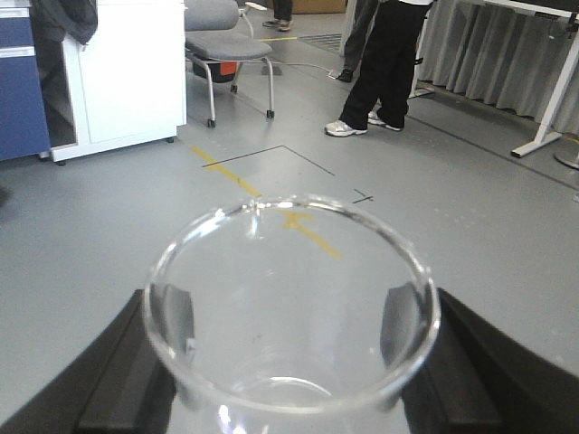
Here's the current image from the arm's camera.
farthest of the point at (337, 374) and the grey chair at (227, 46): The grey chair at (227, 46).
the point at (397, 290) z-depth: 0.12 metres.
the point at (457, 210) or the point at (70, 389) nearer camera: The point at (70, 389).
